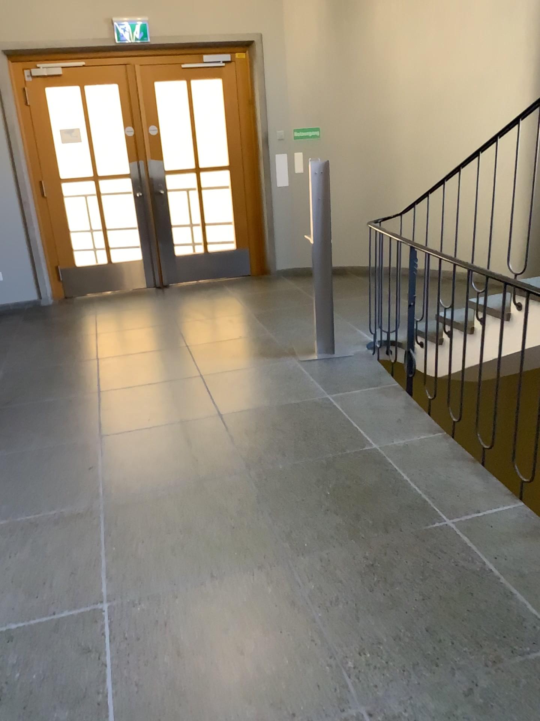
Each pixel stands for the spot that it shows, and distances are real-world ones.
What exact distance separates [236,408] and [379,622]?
5.96 feet

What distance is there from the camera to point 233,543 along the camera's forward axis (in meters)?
2.43

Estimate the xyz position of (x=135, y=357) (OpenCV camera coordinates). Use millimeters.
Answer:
(-1015, 39, 4570)

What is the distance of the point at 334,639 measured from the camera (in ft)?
6.36

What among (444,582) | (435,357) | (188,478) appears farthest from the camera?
(435,357)

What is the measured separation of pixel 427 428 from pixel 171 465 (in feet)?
4.48

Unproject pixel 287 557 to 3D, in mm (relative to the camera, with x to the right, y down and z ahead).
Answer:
(70, 790, 2326)

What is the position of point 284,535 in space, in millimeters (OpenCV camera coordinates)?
(62, 744, 2461)

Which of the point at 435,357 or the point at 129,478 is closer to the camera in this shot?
the point at 129,478

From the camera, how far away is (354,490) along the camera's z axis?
2.73 metres

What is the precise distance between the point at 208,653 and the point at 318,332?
2701mm

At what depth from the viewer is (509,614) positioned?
6.59 ft

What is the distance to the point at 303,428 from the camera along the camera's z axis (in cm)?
334

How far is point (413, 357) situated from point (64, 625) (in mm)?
2343

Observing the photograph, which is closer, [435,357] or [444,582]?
[444,582]

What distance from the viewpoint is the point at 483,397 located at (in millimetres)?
2830

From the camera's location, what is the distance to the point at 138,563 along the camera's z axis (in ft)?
7.68

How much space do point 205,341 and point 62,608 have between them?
2877mm

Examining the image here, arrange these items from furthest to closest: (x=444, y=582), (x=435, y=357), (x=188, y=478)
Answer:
(x=435, y=357), (x=188, y=478), (x=444, y=582)

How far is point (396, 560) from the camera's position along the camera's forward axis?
2273 millimetres

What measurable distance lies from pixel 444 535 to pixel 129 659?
4.14 feet

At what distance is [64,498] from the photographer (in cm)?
280

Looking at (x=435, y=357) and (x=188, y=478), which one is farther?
(x=435, y=357)
